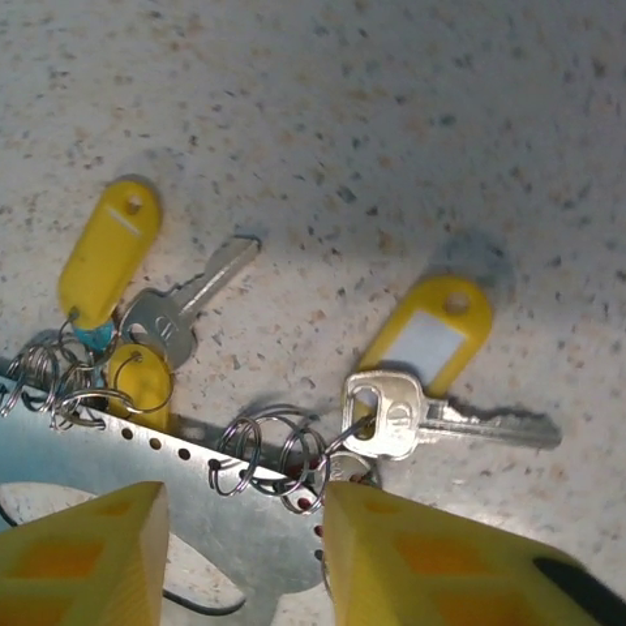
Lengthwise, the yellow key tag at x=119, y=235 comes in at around 47 millimetres.
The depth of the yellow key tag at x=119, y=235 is 149 millimetres.
